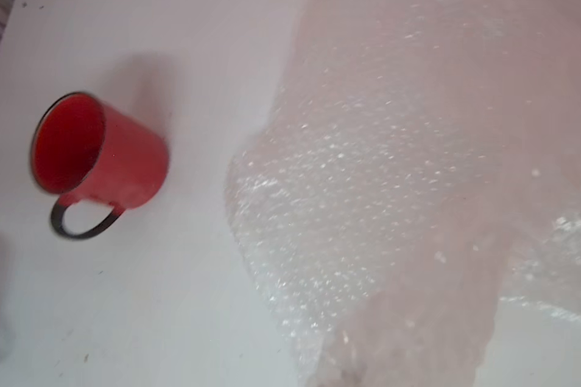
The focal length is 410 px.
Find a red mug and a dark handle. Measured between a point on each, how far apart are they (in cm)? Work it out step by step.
Red mug: at (121, 176), depth ≈ 38.0 cm
Dark handle: at (59, 209), depth ≈ 39.3 cm
Gap across the image ≈ 7.2 cm
Depth gap = 39.3 - 38.0 = 1.3 cm
Distance = √(gap across the image² + depth gap²) = √(7.2² + 1.3²) = 7.3 cm
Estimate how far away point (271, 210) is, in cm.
36.9
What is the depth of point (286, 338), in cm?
33.8
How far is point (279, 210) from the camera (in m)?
0.37
